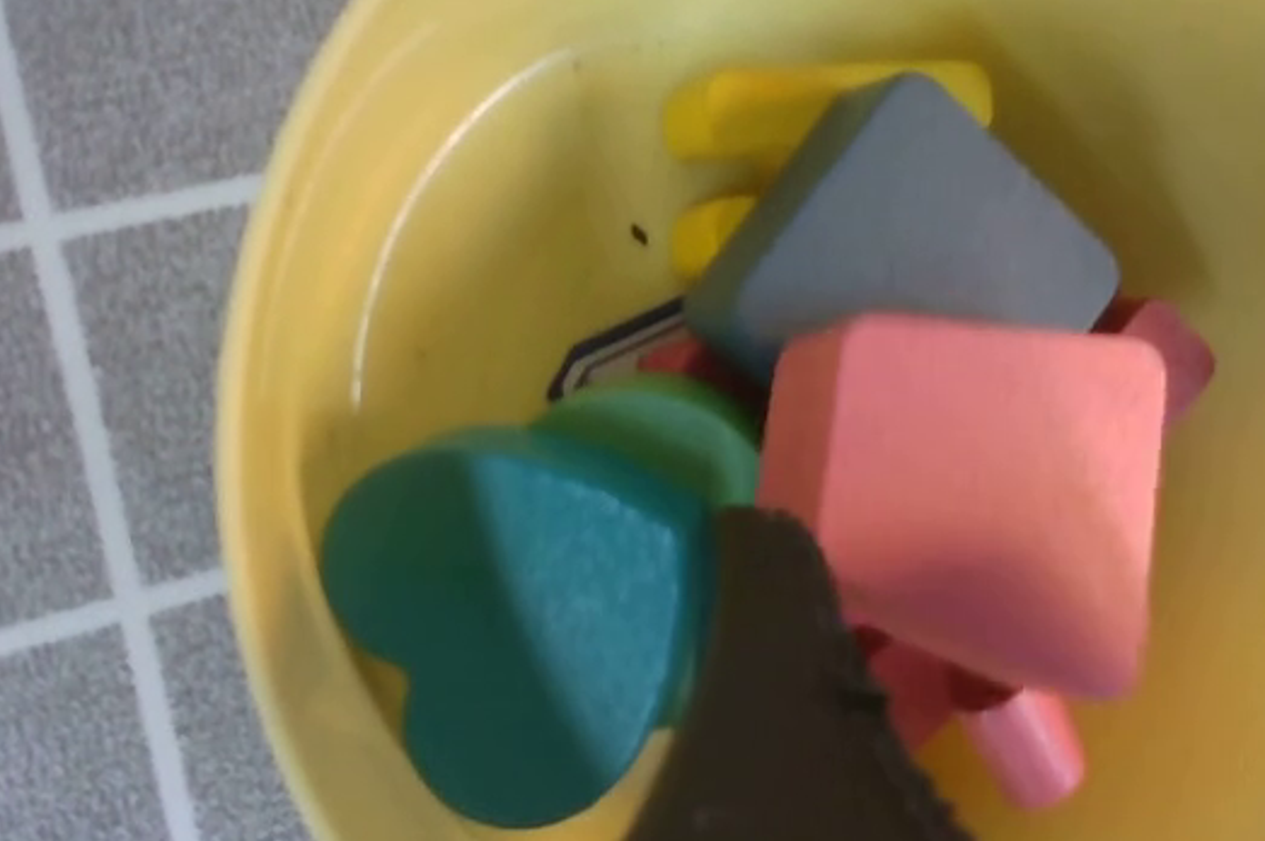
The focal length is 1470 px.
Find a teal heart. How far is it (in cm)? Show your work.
Location: (518, 566)
Opposite edges: (454, 435), (628, 767)
Size in pixels = sqrt((628 - 454)^2 + (767 - 435)^2) = 375 px
True size: about 3.3 cm
Depth = focal length * true size / size in pixels = 1470 * 3.3 / 375 = 12.9 cm
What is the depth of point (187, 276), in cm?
15.1
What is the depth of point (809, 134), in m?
0.15
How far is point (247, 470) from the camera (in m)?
0.11
